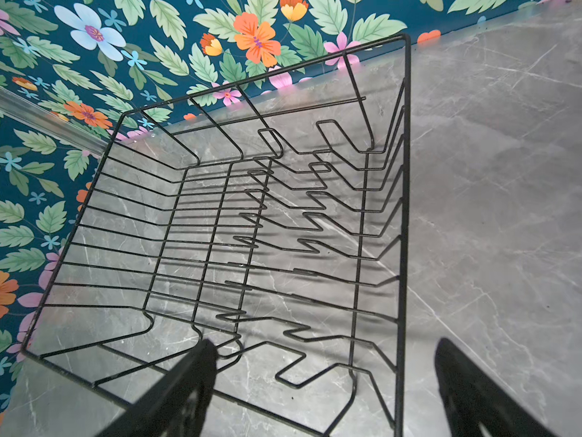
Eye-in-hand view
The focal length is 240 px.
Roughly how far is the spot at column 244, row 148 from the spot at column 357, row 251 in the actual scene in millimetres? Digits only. 272
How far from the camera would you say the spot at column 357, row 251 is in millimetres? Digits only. 285
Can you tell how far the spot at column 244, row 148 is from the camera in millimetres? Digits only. 443
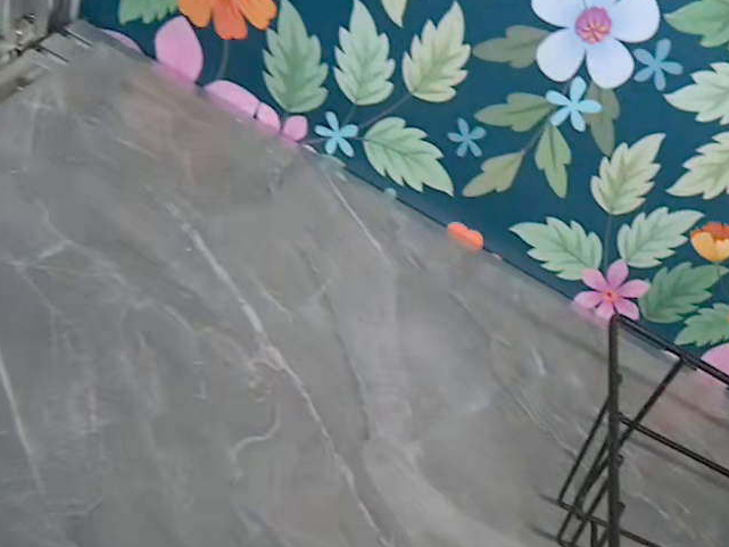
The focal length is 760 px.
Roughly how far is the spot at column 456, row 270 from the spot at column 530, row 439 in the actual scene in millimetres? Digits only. 145
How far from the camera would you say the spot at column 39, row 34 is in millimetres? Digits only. 618
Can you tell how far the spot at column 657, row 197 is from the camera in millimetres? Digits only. 572
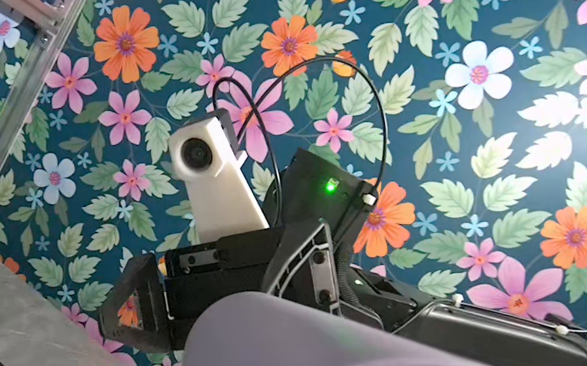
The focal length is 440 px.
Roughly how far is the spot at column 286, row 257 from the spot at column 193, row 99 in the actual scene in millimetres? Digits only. 580
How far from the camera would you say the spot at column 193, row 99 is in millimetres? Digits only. 761
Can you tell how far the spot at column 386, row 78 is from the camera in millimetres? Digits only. 772
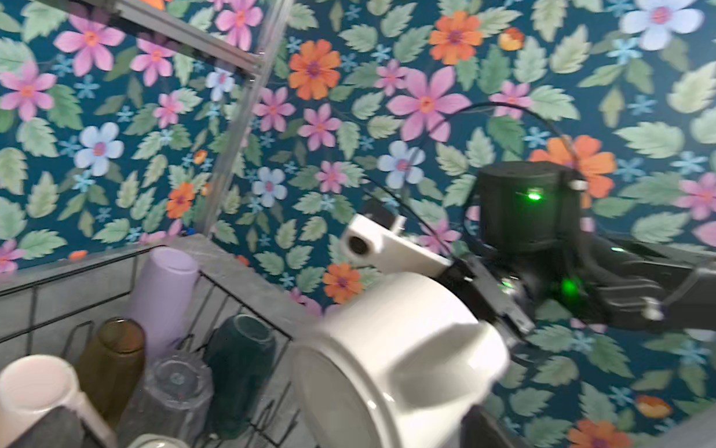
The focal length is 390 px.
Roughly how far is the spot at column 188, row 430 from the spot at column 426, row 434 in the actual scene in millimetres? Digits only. 257
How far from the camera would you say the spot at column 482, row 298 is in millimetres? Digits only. 296
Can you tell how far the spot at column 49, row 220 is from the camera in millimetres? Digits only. 529
